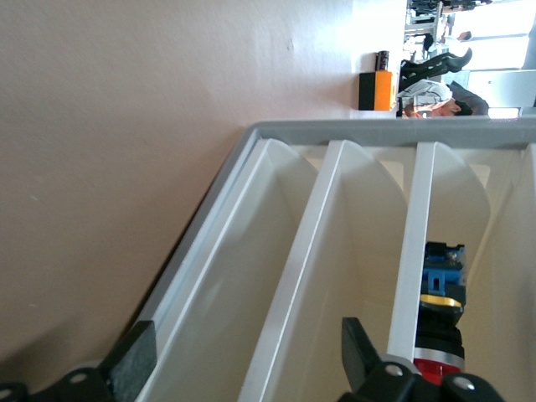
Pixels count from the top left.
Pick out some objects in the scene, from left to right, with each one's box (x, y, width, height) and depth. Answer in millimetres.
white compartment tray: [139, 117, 397, 285], 220 mm
orange and black box: [358, 70, 40, 41], 642 mm
black cylinder: [375, 50, 14, 21], 763 mm

